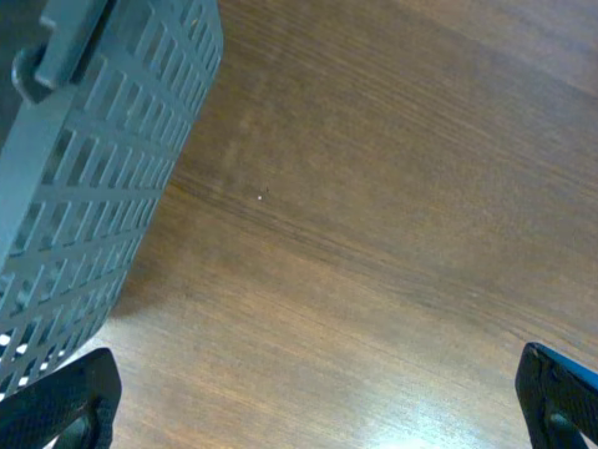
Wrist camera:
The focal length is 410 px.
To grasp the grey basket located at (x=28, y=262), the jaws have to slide left.
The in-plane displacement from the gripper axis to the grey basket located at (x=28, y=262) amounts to 147 mm left and 33 mm down.
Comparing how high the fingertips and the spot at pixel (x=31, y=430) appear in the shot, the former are higher.
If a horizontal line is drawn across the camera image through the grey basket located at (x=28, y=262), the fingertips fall below it.
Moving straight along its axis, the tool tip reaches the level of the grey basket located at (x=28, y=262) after 102 mm.
